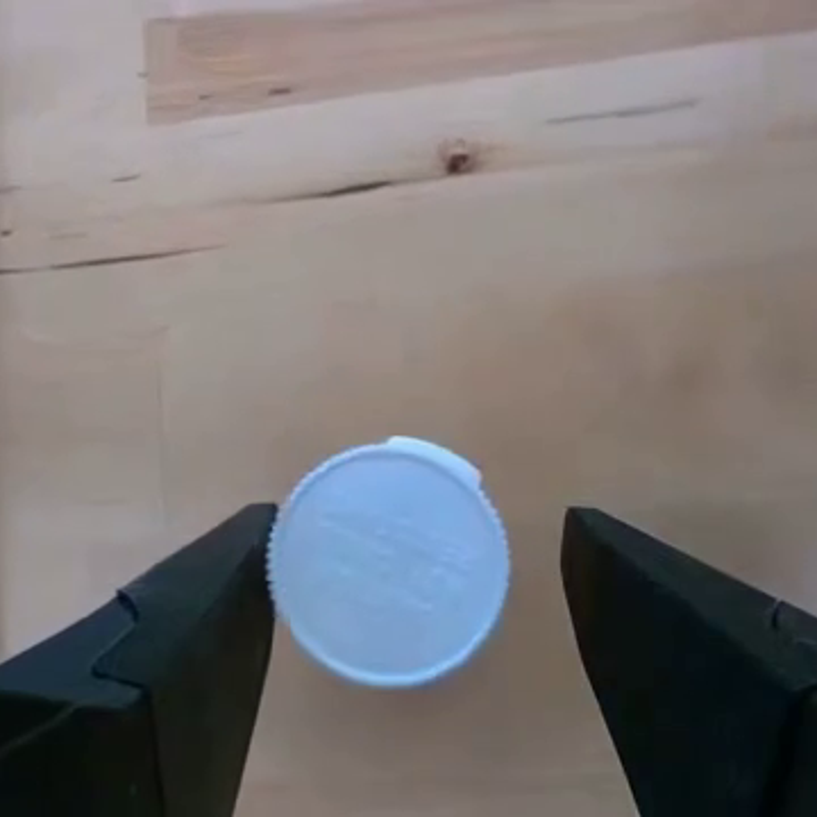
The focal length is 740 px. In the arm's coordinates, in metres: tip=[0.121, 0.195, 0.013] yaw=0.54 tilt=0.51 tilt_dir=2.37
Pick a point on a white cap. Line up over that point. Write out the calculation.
White cap: pixel (386, 548)
Going straight down, the gripper lands at: (435, 542)
Gap right in the picture ≈ -0.004 m
Gap up in the picture ≈ 0.000 m
Picture right, in the arm's axes = (cos(yaw), sin(yaw)) = (cos(0.54), sin(0.54)) = (0.858, 0.514)
Picture up, in the arm's axes = (-sin(yaw), cos(yaw)) = (-0.514, 0.858)
Move = gap right * picture right + gap up * picture up = -0.004 * (0.858, 0.514) + 0.000 * (-0.514, 0.858) = (-0.003, -0.002) m
Goal = tip + move = (0.121, 0.195) + (-0.003, -0.002) = (0.118, 0.193) m
Distance to move = sqrt((-0.003)^2 + (-0.002)^2) = 0.004 m
Lined up already (within 0.02 m)? 0.004 < 0.02, so yes
